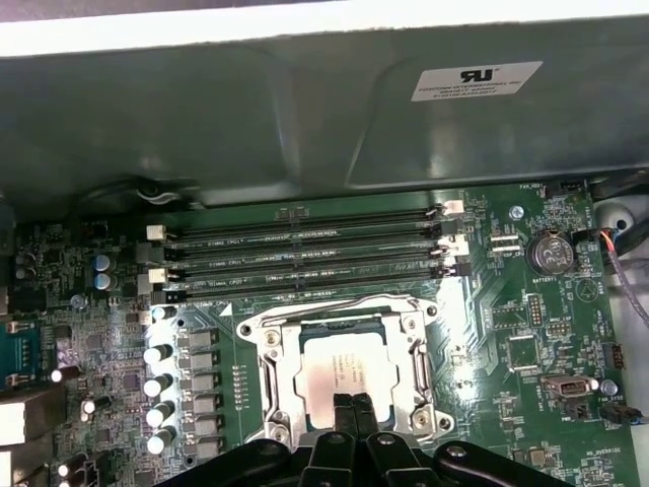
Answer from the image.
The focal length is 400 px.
What is the depth value of the silver cpu cover? Roughly is fine. Write numbers in words. nineteen centimetres
What is the depth value of the coin battery? Roughly is fine. Write numbers in words. twenty centimetres
Verify: width of the coin battery > 6 centimetres? no
